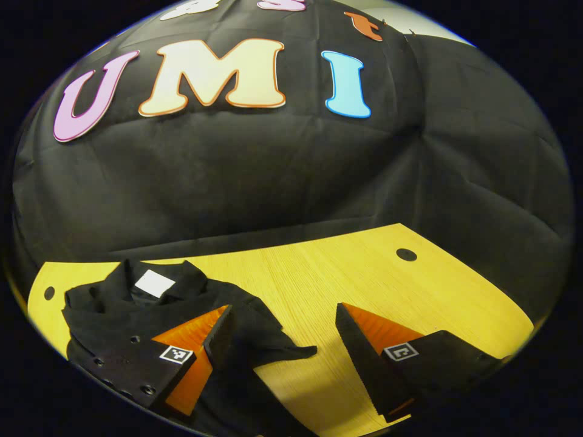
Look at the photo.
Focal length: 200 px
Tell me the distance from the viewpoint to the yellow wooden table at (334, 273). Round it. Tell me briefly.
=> Depth: 32 centimetres.
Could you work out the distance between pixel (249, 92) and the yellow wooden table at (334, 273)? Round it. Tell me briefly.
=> About 47 centimetres, straight-line.
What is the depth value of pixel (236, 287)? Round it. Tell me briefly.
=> Estimated at 27 centimetres.
